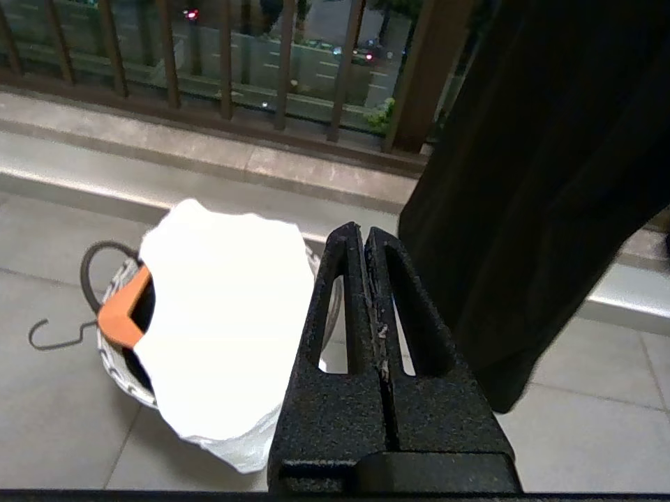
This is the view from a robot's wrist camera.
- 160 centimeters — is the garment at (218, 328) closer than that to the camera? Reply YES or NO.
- YES.
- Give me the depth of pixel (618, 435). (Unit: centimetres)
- 103.2 centimeters.
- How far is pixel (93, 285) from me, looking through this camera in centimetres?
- 108.1 centimeters.
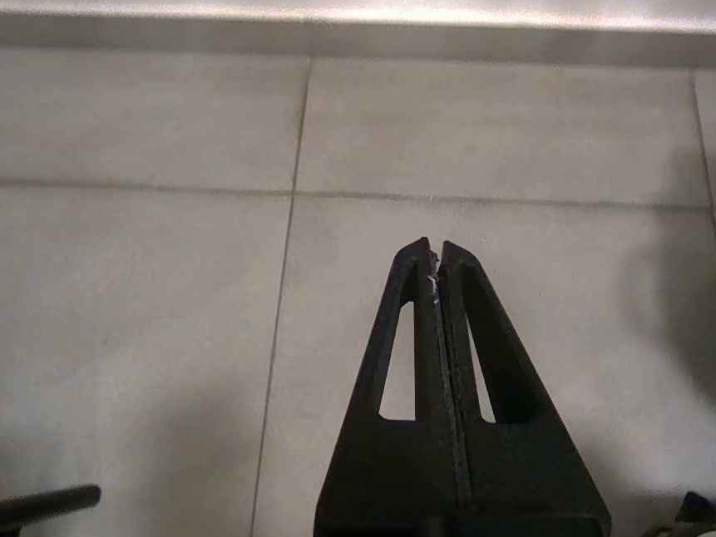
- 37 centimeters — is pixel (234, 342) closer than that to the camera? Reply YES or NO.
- NO.
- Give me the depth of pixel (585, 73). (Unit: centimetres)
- 81.1 centimeters.
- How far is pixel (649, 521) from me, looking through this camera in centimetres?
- 61.1 centimeters.
